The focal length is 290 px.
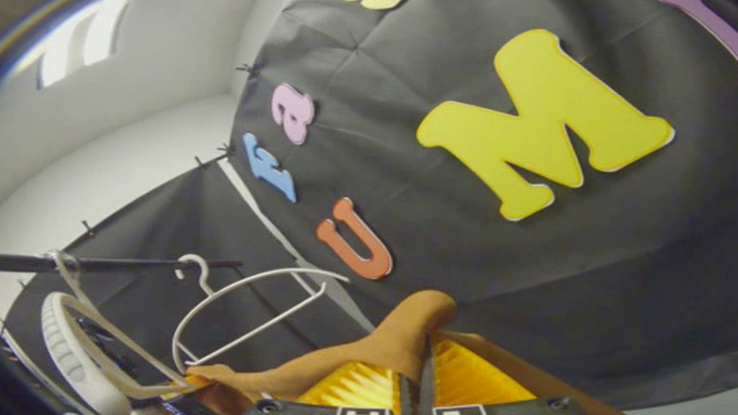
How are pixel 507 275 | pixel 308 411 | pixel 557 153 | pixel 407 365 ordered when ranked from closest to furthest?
pixel 308 411 → pixel 407 365 → pixel 557 153 → pixel 507 275

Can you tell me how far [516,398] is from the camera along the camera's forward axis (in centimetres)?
6.5

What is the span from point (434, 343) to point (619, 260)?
1.614 ft

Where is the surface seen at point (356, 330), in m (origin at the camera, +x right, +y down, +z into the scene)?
(-0.059, 0.499, 0.970)

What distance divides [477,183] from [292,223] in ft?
2.28

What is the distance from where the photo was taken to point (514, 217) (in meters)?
0.49

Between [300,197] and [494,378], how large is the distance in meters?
0.91

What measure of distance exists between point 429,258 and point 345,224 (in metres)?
0.28

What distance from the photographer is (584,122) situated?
0.30 m

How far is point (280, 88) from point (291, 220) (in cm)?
52.5

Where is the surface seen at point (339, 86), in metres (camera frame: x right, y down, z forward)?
(-0.075, -0.311, 0.595)

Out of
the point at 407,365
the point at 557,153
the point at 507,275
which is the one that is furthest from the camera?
the point at 507,275

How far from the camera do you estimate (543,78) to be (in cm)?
30.7

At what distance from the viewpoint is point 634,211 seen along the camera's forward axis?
1.008 ft

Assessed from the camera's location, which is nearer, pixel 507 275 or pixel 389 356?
pixel 389 356

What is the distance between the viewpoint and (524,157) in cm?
41.6

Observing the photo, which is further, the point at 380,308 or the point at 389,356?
the point at 380,308

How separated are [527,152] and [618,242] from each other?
24.6cm

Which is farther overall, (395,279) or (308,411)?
(395,279)

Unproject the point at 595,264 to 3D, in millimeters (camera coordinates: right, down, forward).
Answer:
(428, 106, 414)

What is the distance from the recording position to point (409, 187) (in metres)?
0.63

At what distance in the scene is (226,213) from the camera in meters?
1.09

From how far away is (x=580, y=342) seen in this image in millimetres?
498
